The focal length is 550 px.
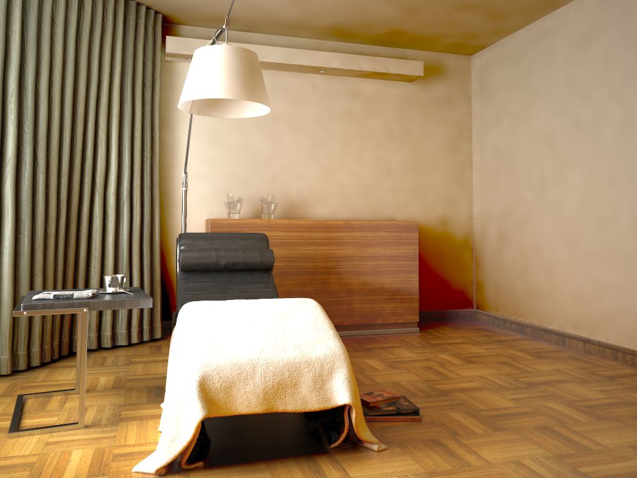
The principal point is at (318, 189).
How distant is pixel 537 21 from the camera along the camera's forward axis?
4.33 m

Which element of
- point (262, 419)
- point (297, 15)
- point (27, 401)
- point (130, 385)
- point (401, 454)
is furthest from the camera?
point (297, 15)

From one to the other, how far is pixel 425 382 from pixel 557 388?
68cm

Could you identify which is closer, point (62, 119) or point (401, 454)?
point (401, 454)

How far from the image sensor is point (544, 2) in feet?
13.1

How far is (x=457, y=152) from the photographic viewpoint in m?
5.12

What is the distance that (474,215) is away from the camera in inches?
201

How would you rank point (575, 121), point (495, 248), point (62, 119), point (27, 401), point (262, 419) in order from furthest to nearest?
1. point (495, 248)
2. point (575, 121)
3. point (62, 119)
4. point (27, 401)
5. point (262, 419)

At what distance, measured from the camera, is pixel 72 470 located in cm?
188

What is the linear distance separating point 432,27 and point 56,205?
311cm

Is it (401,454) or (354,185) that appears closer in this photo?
(401,454)

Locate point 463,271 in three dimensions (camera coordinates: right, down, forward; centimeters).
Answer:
(133, 76, 506)

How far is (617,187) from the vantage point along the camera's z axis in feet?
11.6

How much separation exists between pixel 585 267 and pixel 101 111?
3480mm

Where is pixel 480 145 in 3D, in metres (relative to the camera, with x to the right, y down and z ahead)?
(1.49, -0.40, 5.05)

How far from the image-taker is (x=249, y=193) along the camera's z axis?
455 centimetres

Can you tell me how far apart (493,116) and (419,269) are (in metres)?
1.51

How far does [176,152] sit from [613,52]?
3224 mm

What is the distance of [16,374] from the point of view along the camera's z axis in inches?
122

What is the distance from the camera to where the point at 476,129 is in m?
5.12

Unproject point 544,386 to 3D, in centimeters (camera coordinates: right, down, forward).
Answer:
(120, 105, 293)

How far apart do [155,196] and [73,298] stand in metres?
1.79

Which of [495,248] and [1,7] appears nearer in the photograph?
[1,7]
